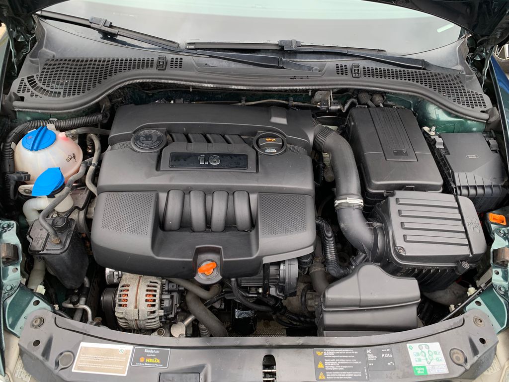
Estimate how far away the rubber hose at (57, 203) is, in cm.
97.3
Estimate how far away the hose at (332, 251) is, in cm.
103.7
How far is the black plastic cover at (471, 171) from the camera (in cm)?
114.0
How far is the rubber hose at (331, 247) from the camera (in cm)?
103.7
